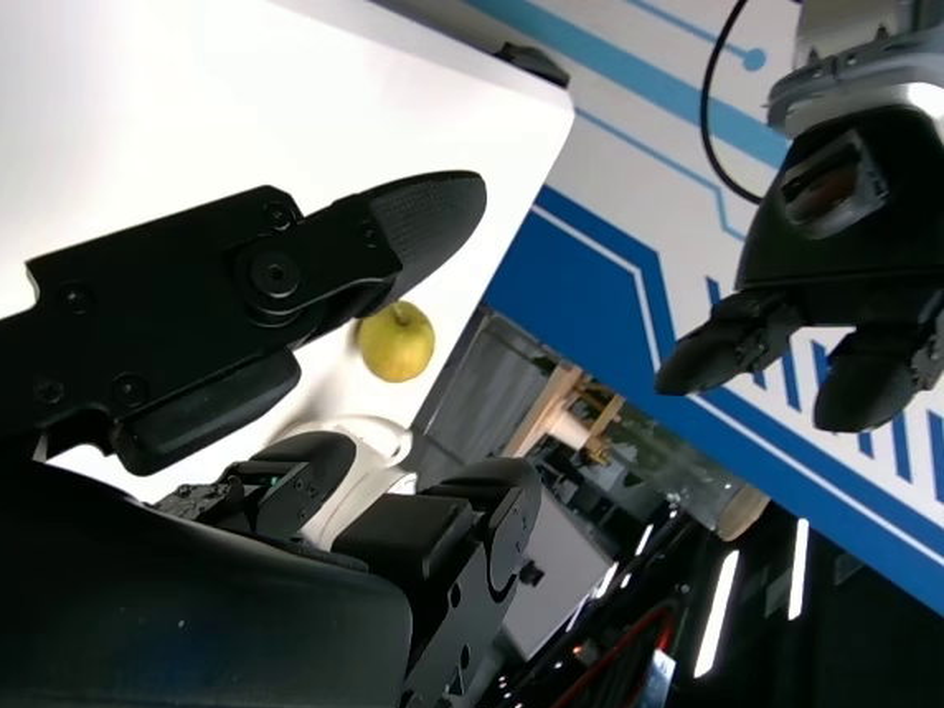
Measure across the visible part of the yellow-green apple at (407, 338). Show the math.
True span ≈ 6.1 cm
Edge pixels: (362, 361), (432, 326)
Span in pixels = √((432 - 362)² + (361 - 326)²) = 78 px
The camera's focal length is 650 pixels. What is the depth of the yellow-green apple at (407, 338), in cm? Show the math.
Depth = focal length × true span / span in pixels = 650 × 6.1 / 78 = 50.8 cm
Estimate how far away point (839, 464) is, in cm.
101.5
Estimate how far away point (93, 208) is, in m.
0.255
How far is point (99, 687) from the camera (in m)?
0.060
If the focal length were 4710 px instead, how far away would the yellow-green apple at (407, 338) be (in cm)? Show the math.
Depth = focal length × true span / span in pixels = 4710 × 6.1 / 78 = 368.3 cm
